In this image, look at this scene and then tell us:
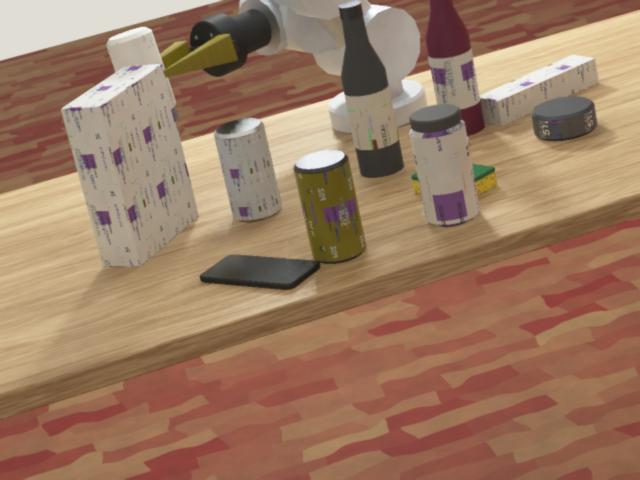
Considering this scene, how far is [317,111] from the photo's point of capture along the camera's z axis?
259.6cm

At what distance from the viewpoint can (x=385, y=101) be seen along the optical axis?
2239 millimetres

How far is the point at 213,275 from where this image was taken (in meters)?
2.04

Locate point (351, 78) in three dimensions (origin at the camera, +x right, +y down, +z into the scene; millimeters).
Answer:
(41, -210, 2223)

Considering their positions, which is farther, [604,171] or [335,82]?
[335,82]

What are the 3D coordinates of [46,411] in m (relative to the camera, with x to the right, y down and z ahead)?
(-0.569, 0.357, 3.555)

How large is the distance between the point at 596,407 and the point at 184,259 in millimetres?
1214

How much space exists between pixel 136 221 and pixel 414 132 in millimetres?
372

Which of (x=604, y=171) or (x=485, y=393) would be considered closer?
(x=604, y=171)

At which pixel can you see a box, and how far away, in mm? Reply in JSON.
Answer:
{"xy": [538, 89], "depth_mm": 2386}

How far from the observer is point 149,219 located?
2160mm

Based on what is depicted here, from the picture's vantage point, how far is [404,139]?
7.849 feet

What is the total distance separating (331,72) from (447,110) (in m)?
0.49

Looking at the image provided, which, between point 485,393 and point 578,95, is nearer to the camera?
point 578,95

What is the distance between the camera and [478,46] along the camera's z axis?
541.1 cm

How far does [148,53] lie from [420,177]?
0.42m

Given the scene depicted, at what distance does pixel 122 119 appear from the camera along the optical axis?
210.7 centimetres

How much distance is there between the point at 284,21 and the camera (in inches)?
92.95
